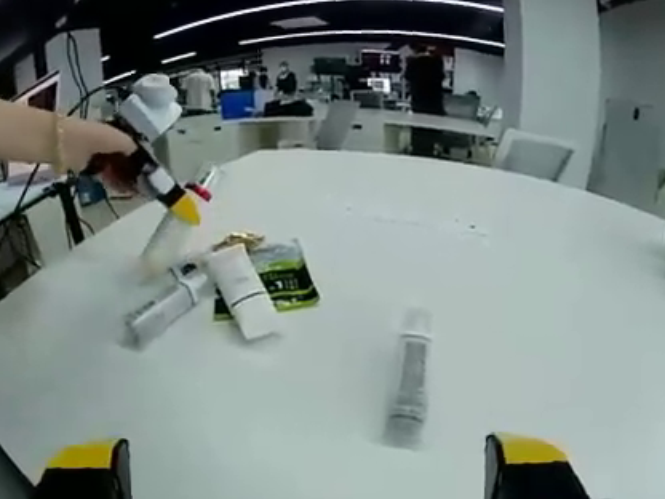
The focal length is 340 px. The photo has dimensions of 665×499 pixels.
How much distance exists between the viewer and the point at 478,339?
12.32 inches

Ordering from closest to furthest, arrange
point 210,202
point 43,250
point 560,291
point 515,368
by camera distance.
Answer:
point 515,368 → point 560,291 → point 210,202 → point 43,250

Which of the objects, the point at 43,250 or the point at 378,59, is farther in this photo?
the point at 378,59

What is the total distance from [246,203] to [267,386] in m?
0.480

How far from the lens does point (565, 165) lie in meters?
1.144

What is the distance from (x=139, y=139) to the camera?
1.103 feet

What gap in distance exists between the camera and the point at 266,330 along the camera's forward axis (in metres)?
0.318

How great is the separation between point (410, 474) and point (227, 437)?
0.137 m

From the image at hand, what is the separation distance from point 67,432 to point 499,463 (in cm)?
31.8

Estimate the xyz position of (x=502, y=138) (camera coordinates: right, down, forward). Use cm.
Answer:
(58.0, -39.1, 100.7)

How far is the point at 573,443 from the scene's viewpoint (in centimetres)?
19.2

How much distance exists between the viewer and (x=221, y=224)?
1.913ft

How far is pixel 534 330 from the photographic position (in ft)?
1.058

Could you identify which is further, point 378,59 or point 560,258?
point 378,59

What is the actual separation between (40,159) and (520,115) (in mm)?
2891

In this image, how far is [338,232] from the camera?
0.537 metres

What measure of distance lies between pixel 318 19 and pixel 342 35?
52.6cm

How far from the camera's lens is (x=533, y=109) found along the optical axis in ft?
7.236

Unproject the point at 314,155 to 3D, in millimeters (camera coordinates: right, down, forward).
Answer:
(-57, -313, 1098)

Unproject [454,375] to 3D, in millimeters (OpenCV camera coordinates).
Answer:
(111, 109, 273)

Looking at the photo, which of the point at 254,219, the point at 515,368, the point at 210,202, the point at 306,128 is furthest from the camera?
the point at 306,128

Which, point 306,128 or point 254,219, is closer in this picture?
point 254,219

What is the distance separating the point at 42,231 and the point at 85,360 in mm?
1939
